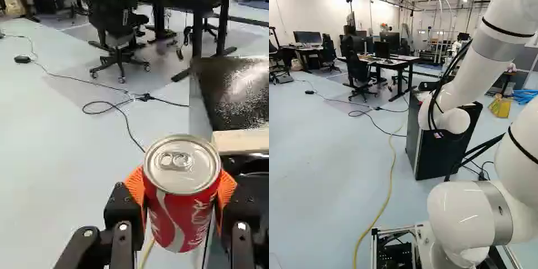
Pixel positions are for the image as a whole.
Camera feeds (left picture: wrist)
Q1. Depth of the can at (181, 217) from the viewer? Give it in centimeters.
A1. The camera is 15.5 centimeters from the can at (181, 217).

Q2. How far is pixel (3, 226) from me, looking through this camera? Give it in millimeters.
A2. 1204 millimeters.

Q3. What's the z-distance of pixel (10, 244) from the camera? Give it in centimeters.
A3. It's 111.9 centimeters away.

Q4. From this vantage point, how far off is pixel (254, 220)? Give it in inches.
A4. Somewhere near 4.7 inches.

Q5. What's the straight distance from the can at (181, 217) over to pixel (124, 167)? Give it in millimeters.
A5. Approximately 1243 millimeters.

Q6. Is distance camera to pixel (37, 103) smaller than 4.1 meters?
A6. yes

